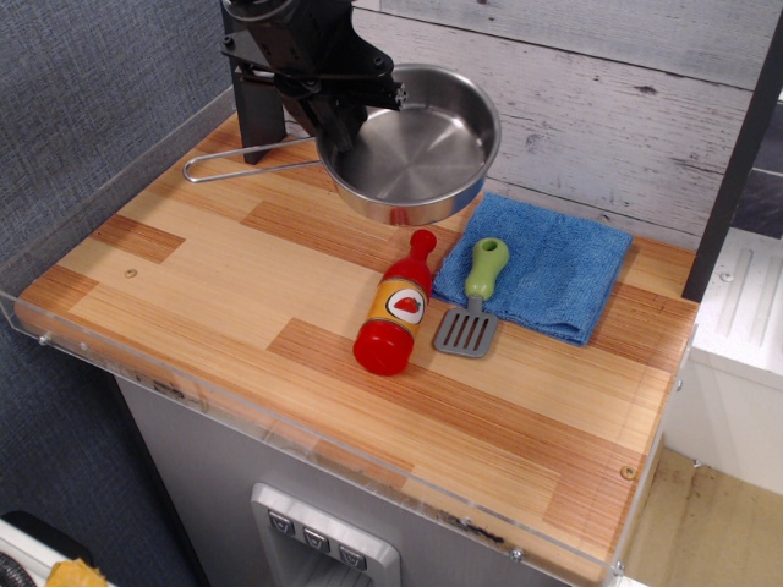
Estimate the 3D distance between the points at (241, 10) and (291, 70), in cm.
4.5
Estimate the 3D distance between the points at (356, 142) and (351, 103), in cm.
3.0
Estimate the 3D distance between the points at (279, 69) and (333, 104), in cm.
3.2
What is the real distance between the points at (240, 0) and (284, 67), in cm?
4.9
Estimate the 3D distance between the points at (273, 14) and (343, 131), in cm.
9.0
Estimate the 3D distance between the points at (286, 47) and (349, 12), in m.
0.044
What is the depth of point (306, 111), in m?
0.411
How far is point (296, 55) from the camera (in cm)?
36.3
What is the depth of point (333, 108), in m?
0.389
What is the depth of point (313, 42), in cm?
36.4
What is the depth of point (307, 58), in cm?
36.3
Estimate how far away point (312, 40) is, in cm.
36.2
